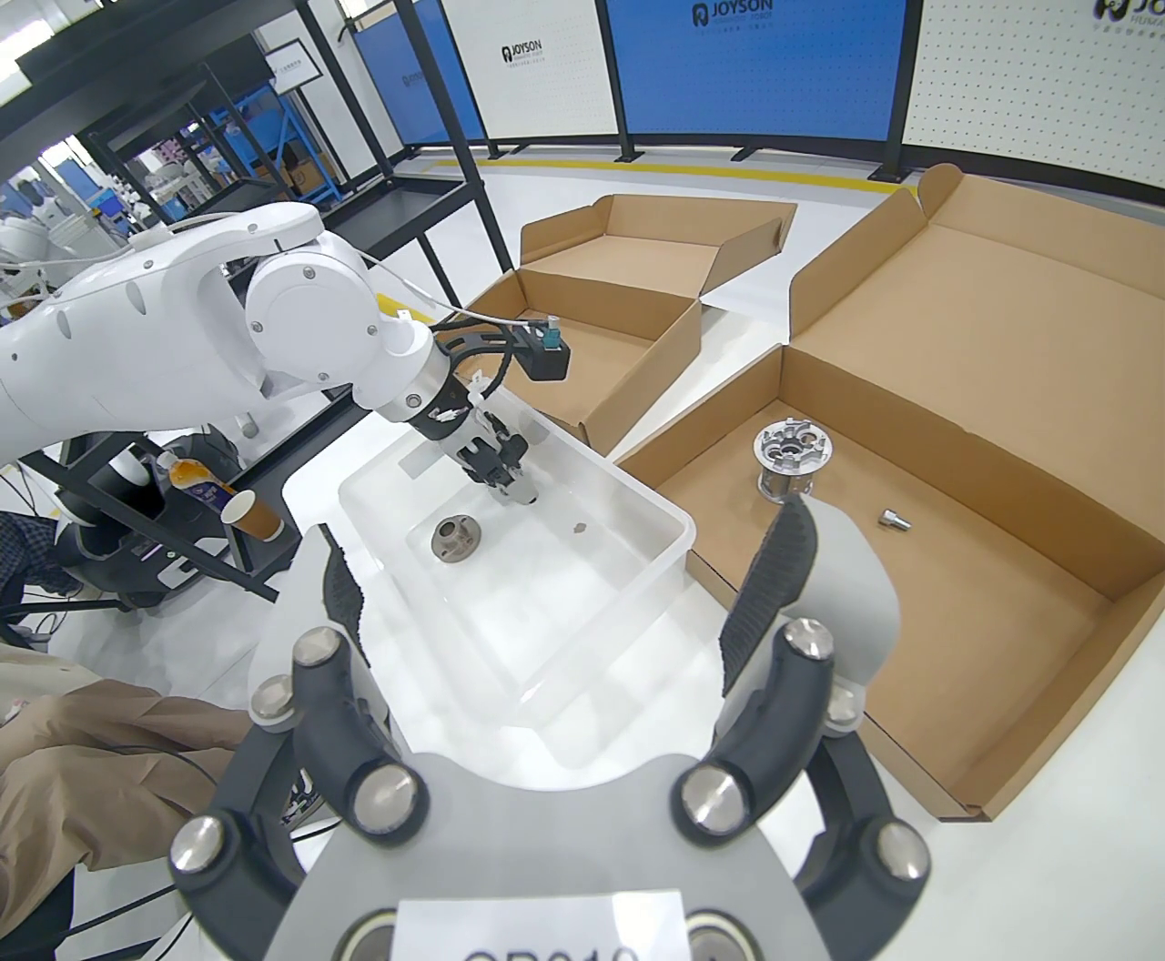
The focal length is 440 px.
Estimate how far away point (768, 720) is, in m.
0.065
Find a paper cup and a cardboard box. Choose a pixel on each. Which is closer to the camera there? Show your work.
Paper cup: at (244, 511), depth ≈ 83.4 cm
Cardboard box: at (624, 268), depth ≈ 59.2 cm
Compare the depths: 59.2 < 83.4
Closer: cardboard box
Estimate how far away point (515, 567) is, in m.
0.428
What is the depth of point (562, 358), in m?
0.374
